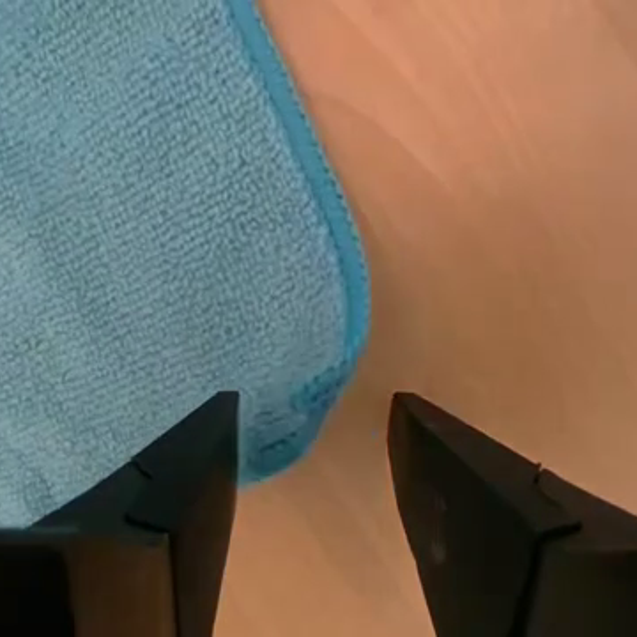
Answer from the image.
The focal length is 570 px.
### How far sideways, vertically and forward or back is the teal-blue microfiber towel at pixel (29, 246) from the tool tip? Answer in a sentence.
The fingertips need to go 0.060m left, 0.029m up and 0.024m forward.

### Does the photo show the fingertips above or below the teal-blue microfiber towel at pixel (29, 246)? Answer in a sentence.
In the photo, the fingertips are below the teal-blue microfiber towel at pixel (29, 246).

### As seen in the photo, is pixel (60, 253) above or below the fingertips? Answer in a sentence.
Pixel (60, 253) appears above the fingertips in the photo.

